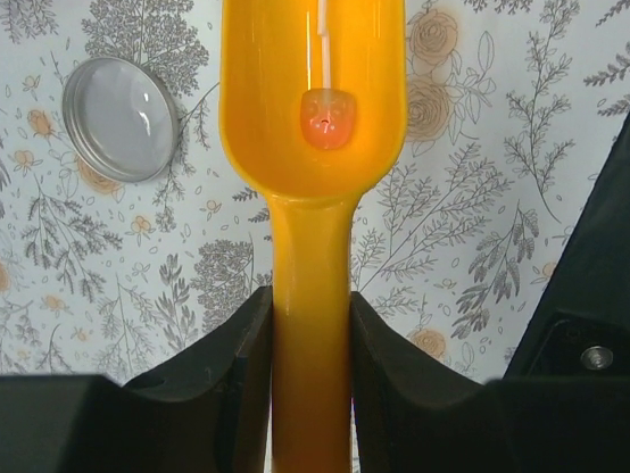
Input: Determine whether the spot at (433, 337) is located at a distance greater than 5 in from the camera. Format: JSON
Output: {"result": true}
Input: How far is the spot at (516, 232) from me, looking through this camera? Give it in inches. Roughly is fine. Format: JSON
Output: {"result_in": 11}
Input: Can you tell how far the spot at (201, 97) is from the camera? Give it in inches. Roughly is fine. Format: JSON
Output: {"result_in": 12}
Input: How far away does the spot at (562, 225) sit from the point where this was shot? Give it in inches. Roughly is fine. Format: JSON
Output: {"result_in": 11}
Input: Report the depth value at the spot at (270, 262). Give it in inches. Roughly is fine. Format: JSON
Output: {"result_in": 13}
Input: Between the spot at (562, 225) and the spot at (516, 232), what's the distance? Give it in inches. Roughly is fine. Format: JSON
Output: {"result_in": 1}
